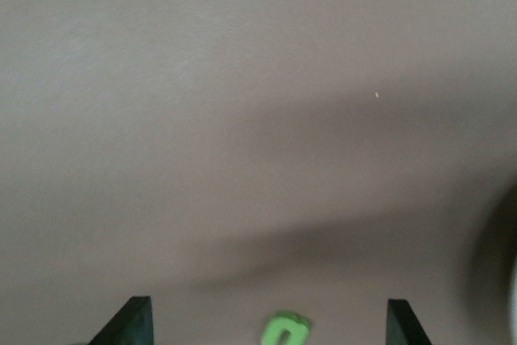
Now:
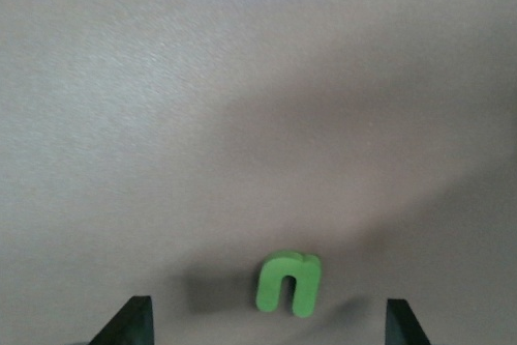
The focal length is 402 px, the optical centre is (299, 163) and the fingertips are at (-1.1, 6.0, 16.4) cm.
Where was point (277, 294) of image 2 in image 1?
[276, 340]
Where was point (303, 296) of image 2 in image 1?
out of view
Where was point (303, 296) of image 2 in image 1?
[293, 344]
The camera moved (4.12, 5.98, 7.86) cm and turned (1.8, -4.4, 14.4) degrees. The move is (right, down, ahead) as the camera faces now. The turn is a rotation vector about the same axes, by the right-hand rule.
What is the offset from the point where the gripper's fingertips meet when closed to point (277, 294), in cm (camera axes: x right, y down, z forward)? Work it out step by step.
Match in image 1: (276, 340)
Lens distortion: small
Corrected for the turn = (276, 340) rotated by (-1.8, 4.4, -14.4) degrees = (354, 352)
Disparity in x = 354 − 277 = 77 px
Pixels from centre = 354 − 299 = 55 px
Depth = (focal length × move right − pixels from centre × move ahead) / disparity = (402 × 4.12 − 55 × 7.86) / 77 = (1656.24 − 432.3) / 77 = 1223.94 / 77 = 15.9 cm
Right of the camera = (x − centre x) × depth / focal length = (277 − 299) × 15.9 / 402 = -0.9 cm
Down from the camera = (y − centre y) × depth / focal length = (294 − 163) × 15.9 / 402 = 5.2 cm
Offset = (right, down, depth) − fingertips = (-0.9, 5.2, 15.9) − (-1.1, 6.0, 16.4) = (0.2, -0.8, -0.5) cm
Between the fingers? yes
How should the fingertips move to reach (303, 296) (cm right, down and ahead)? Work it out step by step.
Match in image 1: out of view, so can't triangulate
Depth by eye ≈ 15.9 cm
Right of the camera = (x − centre x) × depth / focal length = (303 − 299) × 15.9 / 402 = 0.2 cm
Down from the camera = (y − centre y) × depth / focal length = (296 − 163) × 15.9 / 402 = 5.3 cm
Offset = (right, down, depth) − fingertips = (0.2, 5.3, 15.9) − (-1.1, 6.0, 16.4) = (1.3, -0.7, -0.5) cm
Between the fingers? yes
